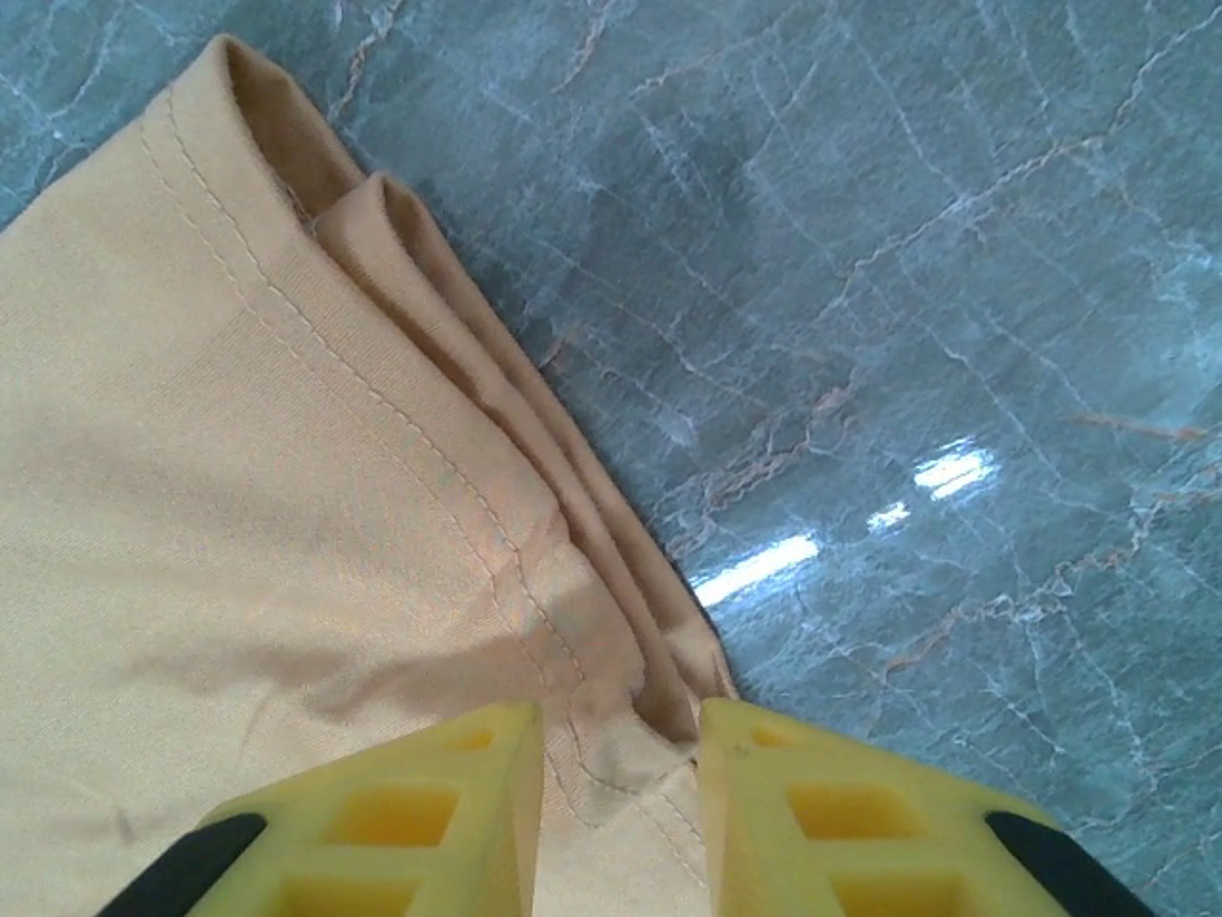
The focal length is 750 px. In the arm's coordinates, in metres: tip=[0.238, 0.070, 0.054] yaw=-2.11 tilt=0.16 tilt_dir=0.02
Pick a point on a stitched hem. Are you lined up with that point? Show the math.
Stitched hem: at (573, 631)
Going straight down, the gripper lands at: (639, 597)
Error right in the image ≈ -0.011 m
Error up in the image ≈ -0.003 m
Image right, in the arm's axes = (cos(yaw), sin(yaw)) = (cos(-2.11), sin(-2.11)) = (-0.513, -0.858)
Image up, in the arm's axes = (-sin(yaw), cos(yaw)) = (0.858, -0.513)
Move = error right × image right + error up × image up = -0.011 × (-0.513, -0.858) + (-0.003) × (0.858, -0.513) = (0.003, 0.011) m
Target = tip + move = (0.238, 0.070) + (0.003, 0.011) = (0.241, 0.081) m
Length of the move = √(0.003² + 0.011²) = 0.011 m
Lined up (within 0.02 m)? 0.011 < 0.02, so yes
